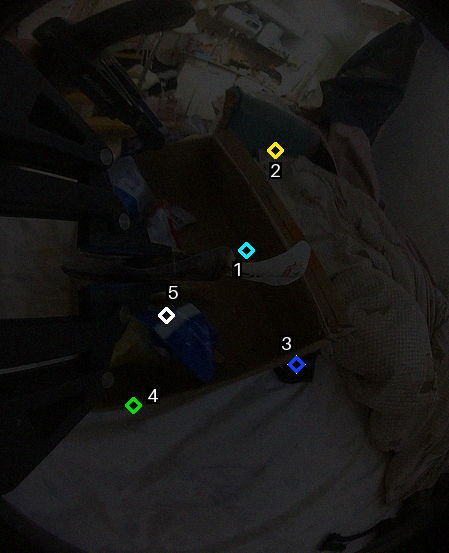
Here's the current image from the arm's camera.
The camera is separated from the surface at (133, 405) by 111 millimeters.
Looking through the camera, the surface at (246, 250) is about 262 millimeters away.
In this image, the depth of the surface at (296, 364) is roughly 262 millimeters.
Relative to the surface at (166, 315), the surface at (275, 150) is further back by 543 millimeters.
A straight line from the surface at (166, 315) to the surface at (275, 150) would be 759 millimeters long.
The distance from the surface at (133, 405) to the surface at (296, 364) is 227 millimeters.
